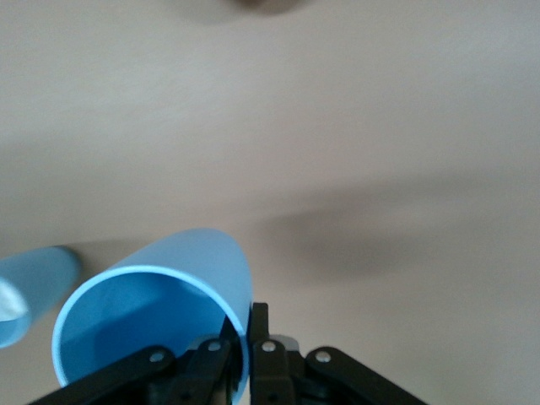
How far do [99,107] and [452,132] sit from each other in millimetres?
400

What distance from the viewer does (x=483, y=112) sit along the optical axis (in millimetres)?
365

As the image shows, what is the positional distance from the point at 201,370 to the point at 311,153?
30.2 cm

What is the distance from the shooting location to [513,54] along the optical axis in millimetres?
352

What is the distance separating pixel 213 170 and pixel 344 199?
15.8 cm

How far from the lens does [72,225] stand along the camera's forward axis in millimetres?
394

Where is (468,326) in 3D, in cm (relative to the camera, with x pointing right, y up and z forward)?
(25.8, -16.1, 42.5)

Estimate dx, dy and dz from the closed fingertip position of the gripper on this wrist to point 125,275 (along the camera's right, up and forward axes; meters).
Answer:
(-0.066, 0.022, 0.006)

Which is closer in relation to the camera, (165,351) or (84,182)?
(165,351)

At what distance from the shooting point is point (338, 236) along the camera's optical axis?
39.7 centimetres

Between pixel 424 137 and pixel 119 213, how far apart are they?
36.9cm

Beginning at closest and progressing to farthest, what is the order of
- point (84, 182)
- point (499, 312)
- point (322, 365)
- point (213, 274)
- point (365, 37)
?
point (322, 365) → point (213, 274) → point (365, 37) → point (84, 182) → point (499, 312)

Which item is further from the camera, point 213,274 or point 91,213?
point 91,213

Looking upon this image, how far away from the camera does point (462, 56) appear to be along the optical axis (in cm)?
35.2

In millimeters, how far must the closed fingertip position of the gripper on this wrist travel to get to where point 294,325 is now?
281

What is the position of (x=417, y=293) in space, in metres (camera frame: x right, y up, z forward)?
(0.185, -0.114, 0.414)

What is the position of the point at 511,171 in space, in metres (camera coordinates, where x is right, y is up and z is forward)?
(0.281, 0.038, 0.380)

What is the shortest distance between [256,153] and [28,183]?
0.272 m

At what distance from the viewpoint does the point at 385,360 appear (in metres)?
0.436

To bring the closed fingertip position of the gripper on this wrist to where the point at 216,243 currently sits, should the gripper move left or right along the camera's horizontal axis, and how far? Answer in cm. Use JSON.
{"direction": "left", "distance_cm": 2.0}

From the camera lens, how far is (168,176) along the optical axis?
0.381m

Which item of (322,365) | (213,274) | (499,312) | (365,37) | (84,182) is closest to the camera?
(322,365)

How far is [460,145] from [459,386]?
1.083 ft

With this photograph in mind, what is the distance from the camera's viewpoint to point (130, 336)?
166 millimetres

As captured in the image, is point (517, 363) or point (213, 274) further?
point (517, 363)

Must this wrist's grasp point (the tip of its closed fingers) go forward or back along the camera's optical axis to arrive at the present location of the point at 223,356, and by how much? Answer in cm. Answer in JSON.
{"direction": "back", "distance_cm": 5.2}

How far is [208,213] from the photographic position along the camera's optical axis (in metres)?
0.391
